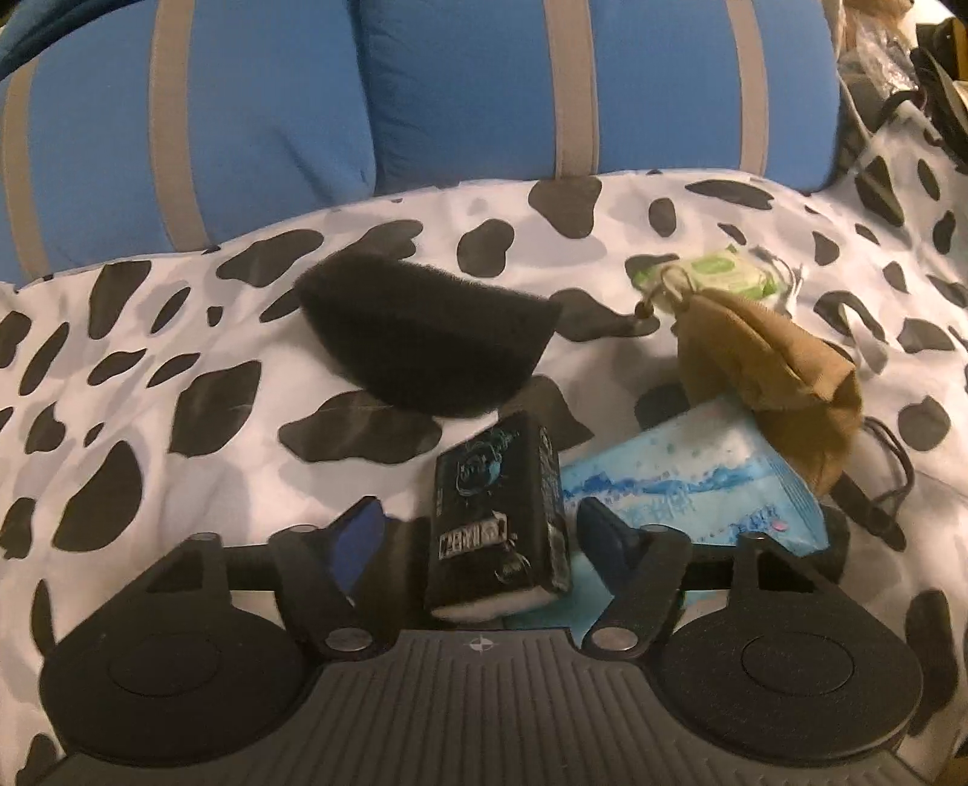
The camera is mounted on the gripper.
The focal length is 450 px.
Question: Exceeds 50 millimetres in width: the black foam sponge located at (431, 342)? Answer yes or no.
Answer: Yes

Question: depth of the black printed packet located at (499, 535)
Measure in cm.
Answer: 14.3 centimetres

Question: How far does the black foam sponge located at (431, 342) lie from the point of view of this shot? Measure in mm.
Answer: 194 millimetres

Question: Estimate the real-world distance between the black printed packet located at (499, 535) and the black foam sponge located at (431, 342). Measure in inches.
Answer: 3.6 inches

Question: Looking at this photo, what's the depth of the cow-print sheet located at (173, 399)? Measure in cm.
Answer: 24.0 centimetres

